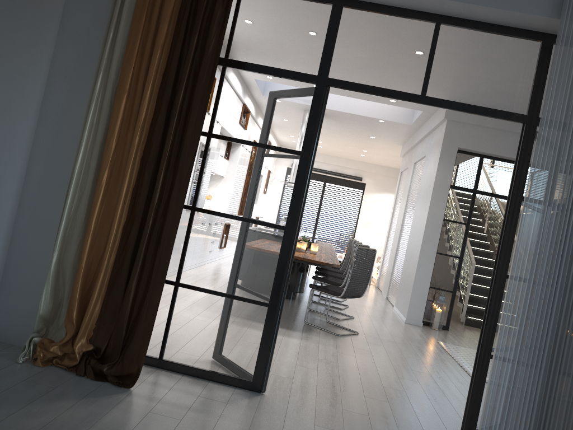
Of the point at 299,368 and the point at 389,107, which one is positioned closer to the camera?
the point at 299,368

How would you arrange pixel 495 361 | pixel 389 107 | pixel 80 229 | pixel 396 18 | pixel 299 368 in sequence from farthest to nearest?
pixel 389 107
pixel 299 368
pixel 396 18
pixel 80 229
pixel 495 361

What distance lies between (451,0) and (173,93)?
1.83 metres

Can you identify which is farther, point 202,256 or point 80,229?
point 202,256

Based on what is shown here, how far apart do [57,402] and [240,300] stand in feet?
4.00

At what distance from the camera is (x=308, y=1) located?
11.1 ft

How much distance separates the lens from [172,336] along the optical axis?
11.0ft

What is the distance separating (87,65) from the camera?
10.7ft

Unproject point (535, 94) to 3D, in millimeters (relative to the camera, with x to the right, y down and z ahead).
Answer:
(1616, -699, 3222)

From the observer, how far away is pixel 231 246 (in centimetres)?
334

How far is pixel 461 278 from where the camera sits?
29.3 feet

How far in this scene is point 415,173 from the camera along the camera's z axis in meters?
9.46

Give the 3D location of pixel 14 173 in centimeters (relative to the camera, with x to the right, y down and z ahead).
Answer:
(-172, -18, 313)

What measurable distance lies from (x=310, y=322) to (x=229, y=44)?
3.59 m

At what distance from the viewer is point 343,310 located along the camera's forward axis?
7.24m

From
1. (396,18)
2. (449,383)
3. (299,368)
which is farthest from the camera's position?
(449,383)

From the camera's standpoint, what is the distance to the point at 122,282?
304 centimetres

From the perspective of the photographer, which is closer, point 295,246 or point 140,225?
point 140,225

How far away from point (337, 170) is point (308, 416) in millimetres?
13065

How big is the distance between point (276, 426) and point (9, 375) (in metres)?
1.51

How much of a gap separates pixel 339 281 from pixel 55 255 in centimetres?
437

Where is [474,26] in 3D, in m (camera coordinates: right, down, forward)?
(1.24, -1.16, 3.27)

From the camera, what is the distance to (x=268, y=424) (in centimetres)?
283
